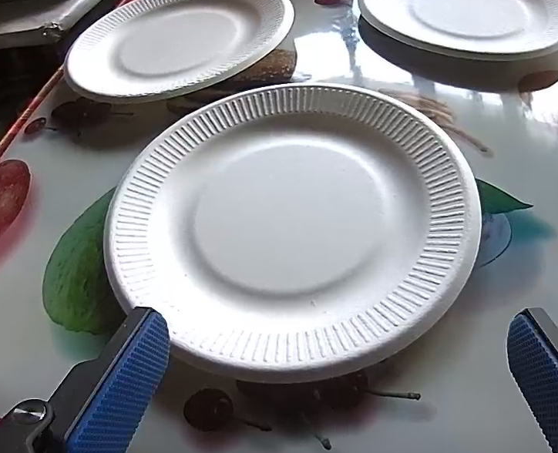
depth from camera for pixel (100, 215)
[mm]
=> 242 mm
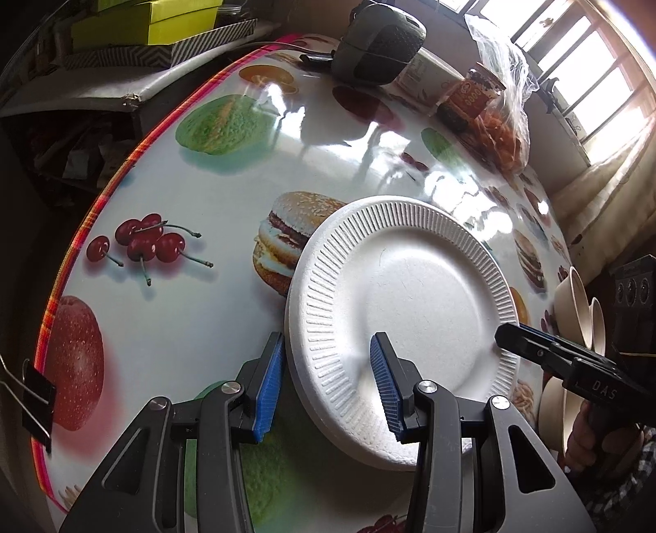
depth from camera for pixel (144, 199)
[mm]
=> 125 mm
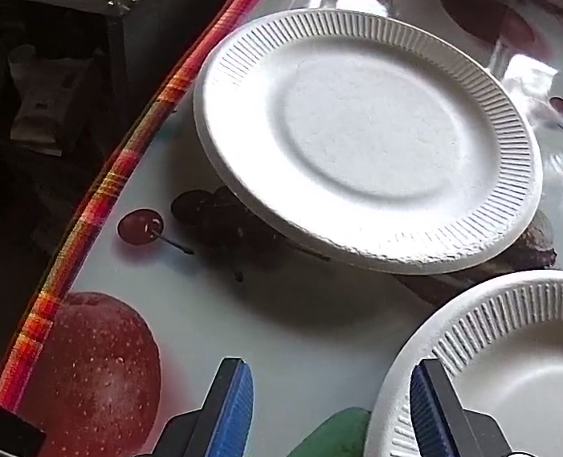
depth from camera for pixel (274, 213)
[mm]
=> 188 mm
